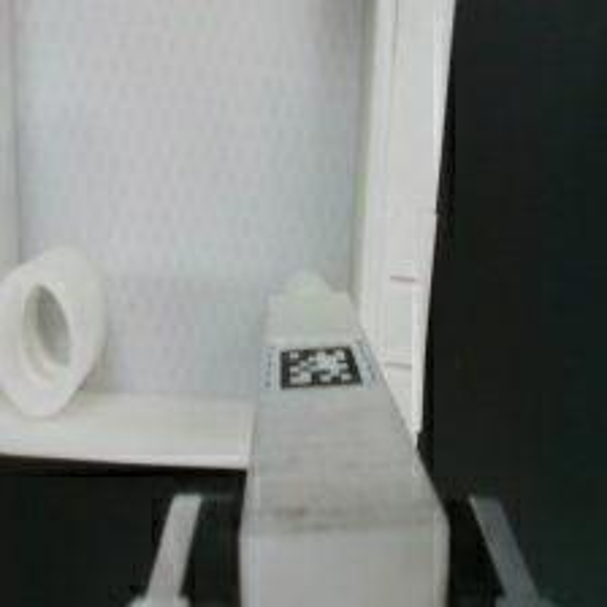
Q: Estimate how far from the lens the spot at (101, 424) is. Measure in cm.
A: It's roughly 17.1 centimeters from the lens.
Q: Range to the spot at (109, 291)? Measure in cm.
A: Roughly 18.4 centimeters from the viewpoint.
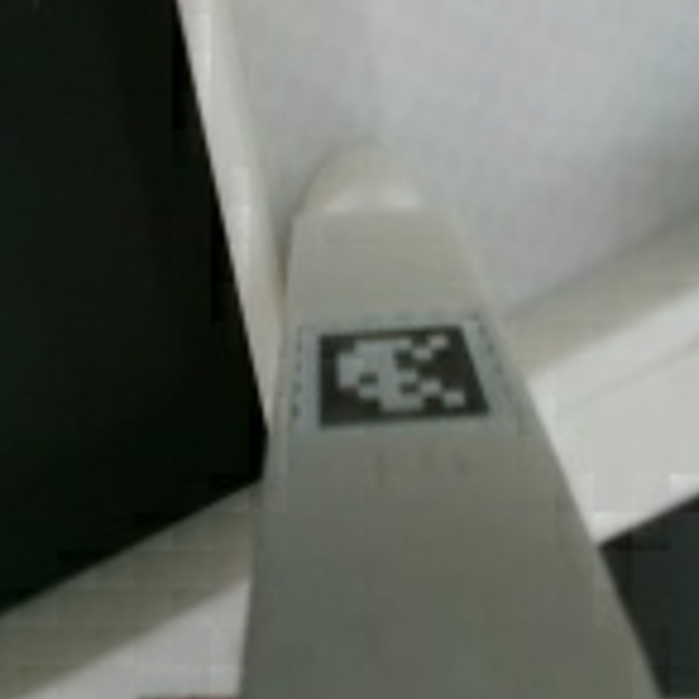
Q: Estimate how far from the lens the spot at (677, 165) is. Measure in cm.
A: It's roughly 18.5 centimeters from the lens.
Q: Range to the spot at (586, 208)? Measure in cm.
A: Roughly 18.6 centimeters from the viewpoint.
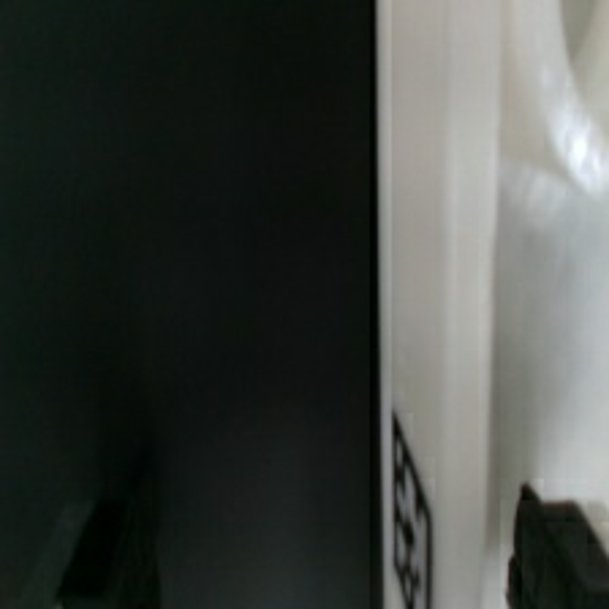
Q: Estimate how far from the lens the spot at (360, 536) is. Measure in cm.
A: It's roughly 10.5 centimeters from the lens.
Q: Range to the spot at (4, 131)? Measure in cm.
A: Roughly 8.2 centimeters from the viewpoint.
